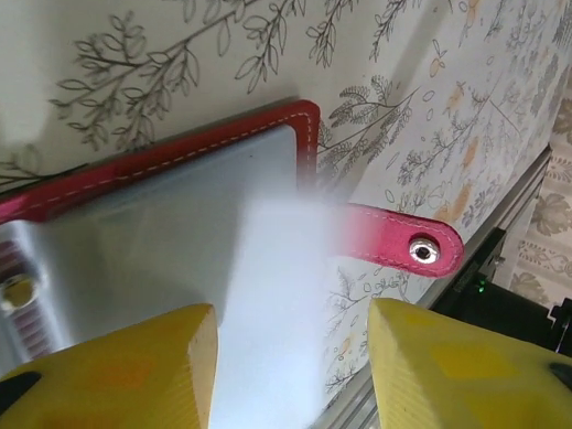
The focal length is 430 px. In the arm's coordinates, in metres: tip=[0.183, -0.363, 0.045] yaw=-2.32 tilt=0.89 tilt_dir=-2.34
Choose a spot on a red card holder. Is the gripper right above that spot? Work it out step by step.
Red card holder: at (392, 240)
Going straight down, the gripper lands at: (218, 276)
Offset right in the image ≈ 0.058 m
Offset up in the image ≈ -0.014 m (measured in the arm's xy plane; from this camera angle, the point appears above the landing spot)
Image right, in the arm's axes = (cos(yaw), sin(yaw)) = (cos(-2.32), sin(-2.32)) = (-0.681, -0.732)
Image up, in the arm's axes = (-sin(yaw), cos(yaw)) = (0.732, -0.681)
Move = offset right * image right + offset up * image up = 0.058 * (-0.681, -0.732) + (-0.014) * (0.732, -0.681) = (-0.050, -0.033) m
Goal = tip + move = (0.183, -0.363) + (-0.050, -0.033) = (0.133, -0.396) m
Length of the move = sqrt((-0.050)^2 + (-0.033)^2) = 0.060 m
Lined up (within 0.02 m)? 0.060 >= 0.02, so no
